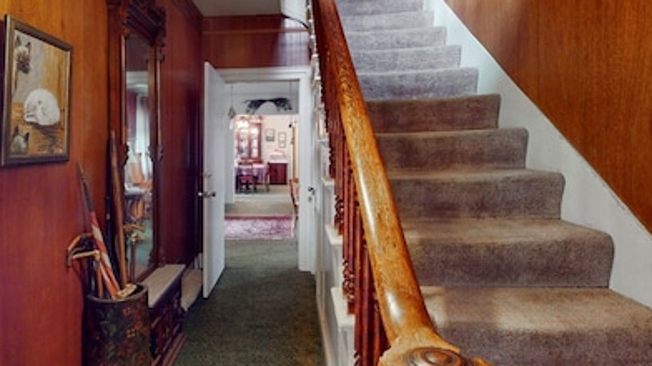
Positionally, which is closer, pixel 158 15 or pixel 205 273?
pixel 158 15

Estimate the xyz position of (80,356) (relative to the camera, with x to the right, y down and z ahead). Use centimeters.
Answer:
(-118, 83, 190)

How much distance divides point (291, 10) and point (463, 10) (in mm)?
2054

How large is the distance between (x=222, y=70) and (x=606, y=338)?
379cm

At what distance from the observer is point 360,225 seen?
115 cm

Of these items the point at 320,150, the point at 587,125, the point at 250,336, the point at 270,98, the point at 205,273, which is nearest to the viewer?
the point at 587,125

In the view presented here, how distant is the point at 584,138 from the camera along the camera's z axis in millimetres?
1823

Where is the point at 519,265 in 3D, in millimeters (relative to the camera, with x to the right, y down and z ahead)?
(652, 276, 1631)

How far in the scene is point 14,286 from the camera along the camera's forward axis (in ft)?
4.44

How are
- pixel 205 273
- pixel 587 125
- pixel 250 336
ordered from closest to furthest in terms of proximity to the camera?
1. pixel 587 125
2. pixel 250 336
3. pixel 205 273

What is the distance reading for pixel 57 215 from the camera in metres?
1.62

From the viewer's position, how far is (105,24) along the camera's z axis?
2.00m

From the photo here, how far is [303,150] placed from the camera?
14.6 feet

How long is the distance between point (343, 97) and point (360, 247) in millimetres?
448

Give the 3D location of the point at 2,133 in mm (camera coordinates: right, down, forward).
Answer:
(-1079, -160, 1218)

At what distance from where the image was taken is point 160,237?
120 inches

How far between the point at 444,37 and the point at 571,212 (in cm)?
168

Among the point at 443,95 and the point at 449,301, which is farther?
the point at 443,95

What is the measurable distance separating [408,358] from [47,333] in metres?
1.61

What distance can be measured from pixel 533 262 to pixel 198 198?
342 centimetres

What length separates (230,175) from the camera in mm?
10589

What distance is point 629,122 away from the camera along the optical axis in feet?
5.23
